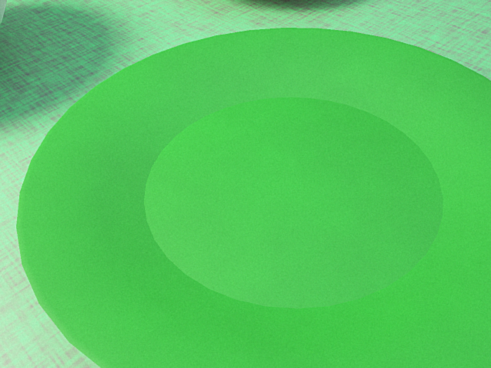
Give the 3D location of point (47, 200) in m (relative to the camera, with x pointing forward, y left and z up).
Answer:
(0.245, 0.095, -0.008)

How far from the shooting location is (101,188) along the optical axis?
261 mm

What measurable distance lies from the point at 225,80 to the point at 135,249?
0.139 meters

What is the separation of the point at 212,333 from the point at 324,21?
0.285 m

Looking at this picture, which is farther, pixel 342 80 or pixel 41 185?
pixel 342 80

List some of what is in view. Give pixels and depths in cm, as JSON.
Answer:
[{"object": "plate", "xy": [269, 208], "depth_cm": 25.5}]

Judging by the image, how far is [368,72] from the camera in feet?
1.062

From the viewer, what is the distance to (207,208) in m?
0.257

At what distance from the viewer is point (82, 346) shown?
186mm

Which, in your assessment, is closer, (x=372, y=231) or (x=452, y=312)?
(x=452, y=312)

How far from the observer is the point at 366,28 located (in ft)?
1.279

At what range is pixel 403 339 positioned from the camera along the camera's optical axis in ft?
0.632

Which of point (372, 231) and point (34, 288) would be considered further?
point (372, 231)

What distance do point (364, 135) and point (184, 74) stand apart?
12.0 cm

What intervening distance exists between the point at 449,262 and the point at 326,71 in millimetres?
155

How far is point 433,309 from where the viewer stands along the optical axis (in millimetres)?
204

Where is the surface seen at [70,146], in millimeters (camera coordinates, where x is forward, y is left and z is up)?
(275, 94, 20)

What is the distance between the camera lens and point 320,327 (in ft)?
0.666
